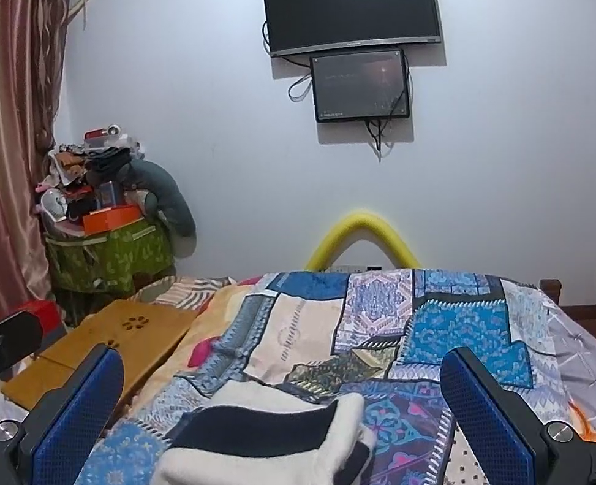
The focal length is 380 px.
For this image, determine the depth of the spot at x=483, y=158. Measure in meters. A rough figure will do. 1.5
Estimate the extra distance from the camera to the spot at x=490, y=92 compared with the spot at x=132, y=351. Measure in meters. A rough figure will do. 0.5
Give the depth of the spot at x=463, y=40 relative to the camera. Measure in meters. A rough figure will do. 1.3
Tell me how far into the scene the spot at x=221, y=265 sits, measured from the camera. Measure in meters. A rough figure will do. 2.0
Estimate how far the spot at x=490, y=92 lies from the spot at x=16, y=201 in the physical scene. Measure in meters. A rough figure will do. 2.3
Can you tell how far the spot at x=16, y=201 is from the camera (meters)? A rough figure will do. 1.6
